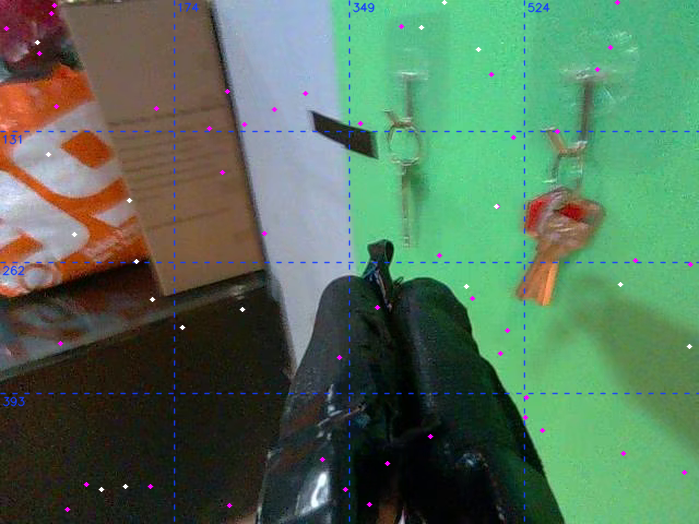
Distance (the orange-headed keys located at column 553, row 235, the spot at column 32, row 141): 73.4 cm
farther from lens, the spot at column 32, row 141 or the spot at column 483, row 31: the spot at column 32, row 141
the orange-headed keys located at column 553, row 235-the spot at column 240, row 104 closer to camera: the orange-headed keys located at column 553, row 235
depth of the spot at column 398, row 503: 6.1 cm
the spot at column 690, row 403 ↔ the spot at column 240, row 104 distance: 55.5 cm
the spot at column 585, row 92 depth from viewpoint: 14.3 cm
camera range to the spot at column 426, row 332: 7.4 cm
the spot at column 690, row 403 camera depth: 14.1 cm
